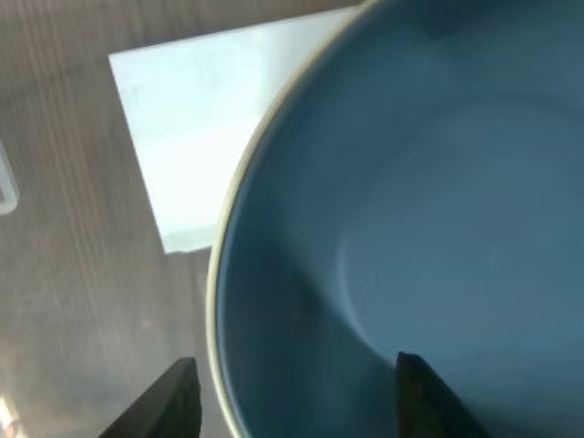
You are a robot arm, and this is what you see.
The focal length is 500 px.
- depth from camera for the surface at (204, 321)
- 19.4 cm
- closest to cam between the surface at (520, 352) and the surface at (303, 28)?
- the surface at (303, 28)
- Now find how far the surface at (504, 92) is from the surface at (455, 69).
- 2.3 cm
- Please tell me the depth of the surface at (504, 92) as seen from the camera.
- 17.3 cm
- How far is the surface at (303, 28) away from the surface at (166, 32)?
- 4.7 cm
